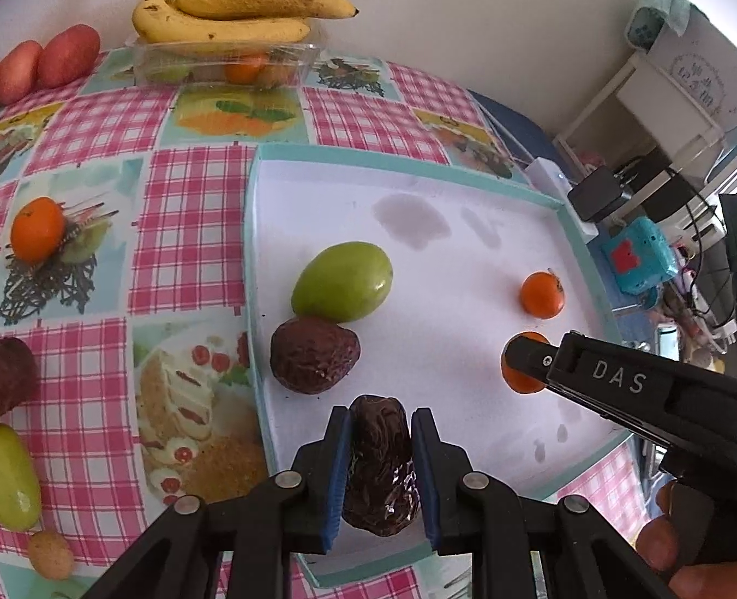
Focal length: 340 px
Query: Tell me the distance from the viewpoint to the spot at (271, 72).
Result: ~244 mm
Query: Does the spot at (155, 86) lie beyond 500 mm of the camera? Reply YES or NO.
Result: NO
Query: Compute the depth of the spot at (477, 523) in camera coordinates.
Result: ~58 mm
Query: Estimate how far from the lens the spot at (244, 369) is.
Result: ~153 mm
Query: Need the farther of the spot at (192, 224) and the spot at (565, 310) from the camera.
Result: the spot at (565, 310)
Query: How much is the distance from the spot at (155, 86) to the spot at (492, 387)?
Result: ~382 mm
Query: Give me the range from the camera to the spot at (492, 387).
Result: ~196 mm
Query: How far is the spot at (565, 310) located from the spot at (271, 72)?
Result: ~339 mm
